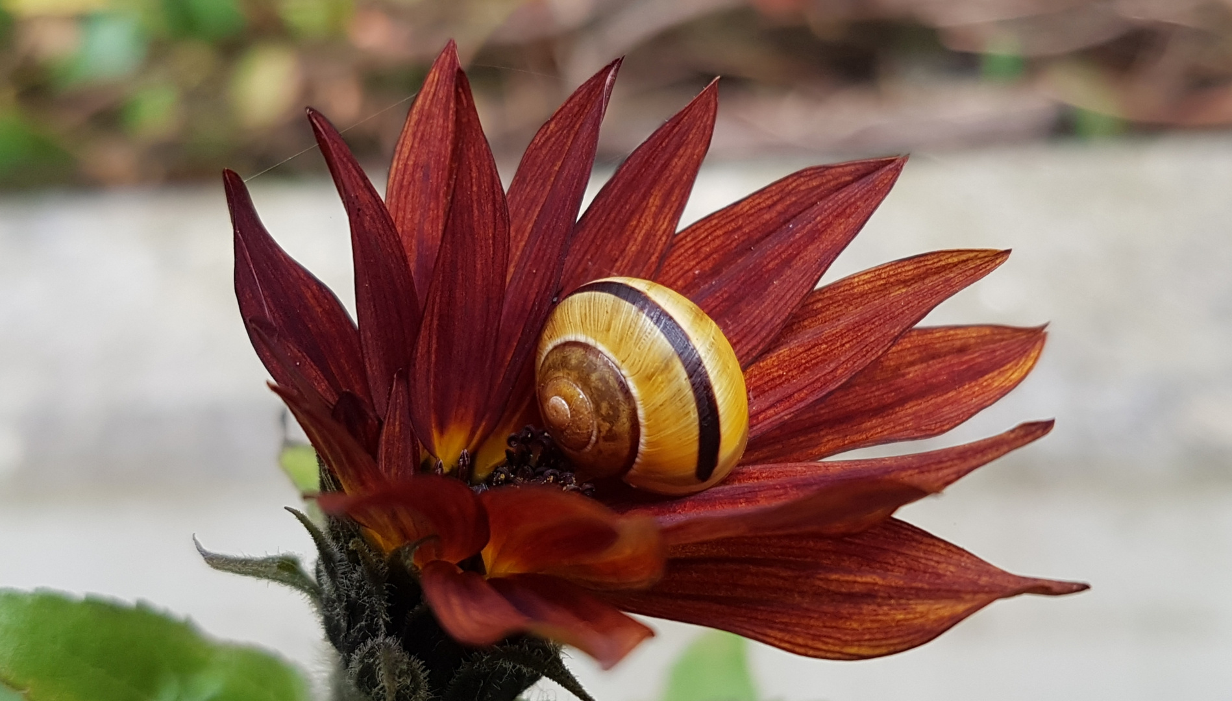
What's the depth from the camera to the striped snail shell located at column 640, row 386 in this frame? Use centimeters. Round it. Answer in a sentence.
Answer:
The z-distance from the camera to the striped snail shell located at column 640, row 386 is 13 cm.
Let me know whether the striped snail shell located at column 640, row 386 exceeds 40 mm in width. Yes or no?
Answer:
No
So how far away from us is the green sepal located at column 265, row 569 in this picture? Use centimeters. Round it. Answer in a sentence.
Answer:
From the lens, the green sepal located at column 265, row 569 is about 13 cm away.
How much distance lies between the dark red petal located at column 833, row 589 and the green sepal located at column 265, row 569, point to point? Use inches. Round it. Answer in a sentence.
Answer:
The estimated distance from the green sepal located at column 265, row 569 to the dark red petal located at column 833, row 589 is 2 in.
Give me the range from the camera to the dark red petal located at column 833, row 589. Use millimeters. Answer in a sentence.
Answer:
The dark red petal located at column 833, row 589 lies at roughly 128 mm from the camera.
